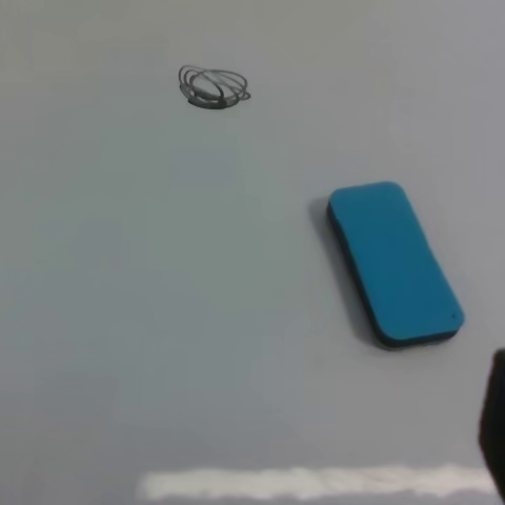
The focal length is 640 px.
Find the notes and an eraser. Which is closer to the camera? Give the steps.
Notes: at (214, 85), depth ~ 57.4 cm
Eraser: at (396, 263), depth ~ 45.5 cm
Depths: 45.5 < 57.4
Closer: eraser
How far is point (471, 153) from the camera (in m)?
0.53
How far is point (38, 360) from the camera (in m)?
0.45
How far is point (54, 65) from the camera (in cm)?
59.9
